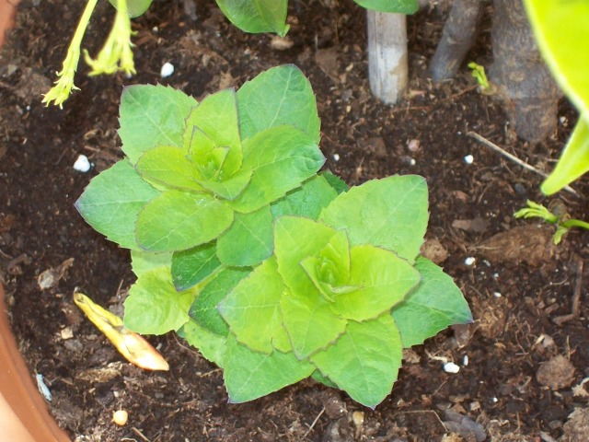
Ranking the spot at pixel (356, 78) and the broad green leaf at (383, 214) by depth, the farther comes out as the spot at pixel (356, 78).
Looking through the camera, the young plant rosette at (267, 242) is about 373mm away.
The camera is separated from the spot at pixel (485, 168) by 501mm.
